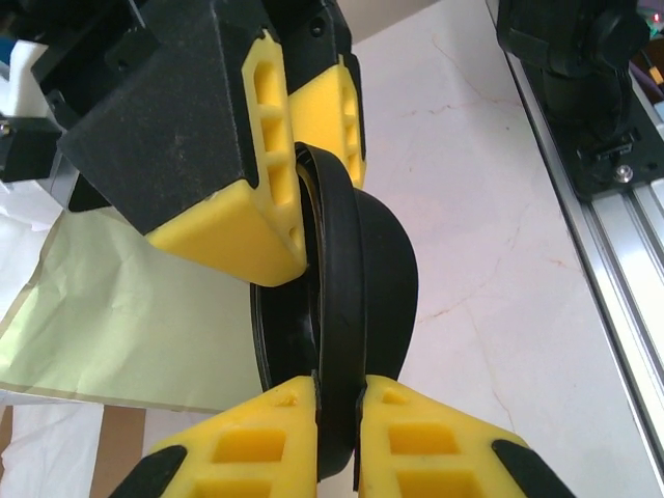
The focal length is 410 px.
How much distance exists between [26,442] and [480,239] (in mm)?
602

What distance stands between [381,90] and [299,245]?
0.471 metres

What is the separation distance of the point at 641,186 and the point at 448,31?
1.018 ft

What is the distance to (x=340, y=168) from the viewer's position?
0.322ft

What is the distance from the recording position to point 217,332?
306mm

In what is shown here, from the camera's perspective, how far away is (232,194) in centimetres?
8.8

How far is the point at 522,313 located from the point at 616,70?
19.2cm

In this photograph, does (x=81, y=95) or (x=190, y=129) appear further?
(x=81, y=95)

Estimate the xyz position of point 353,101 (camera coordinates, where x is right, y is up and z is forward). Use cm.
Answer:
(0.8, 5.4, 14.9)

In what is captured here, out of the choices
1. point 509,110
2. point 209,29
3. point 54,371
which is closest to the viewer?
point 209,29

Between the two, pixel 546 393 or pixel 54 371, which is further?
pixel 546 393

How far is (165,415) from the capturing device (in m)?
0.477

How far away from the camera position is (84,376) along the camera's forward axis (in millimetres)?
232

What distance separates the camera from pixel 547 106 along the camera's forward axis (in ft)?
1.245

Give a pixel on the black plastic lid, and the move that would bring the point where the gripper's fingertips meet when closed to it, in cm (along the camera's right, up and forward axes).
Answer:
(348,311), offset (0.2, 2.2, -1.1)

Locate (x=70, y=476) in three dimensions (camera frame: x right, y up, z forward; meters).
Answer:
(-0.292, -0.254, 0.449)

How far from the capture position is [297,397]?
0.081 meters

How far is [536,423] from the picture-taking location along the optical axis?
29.5cm
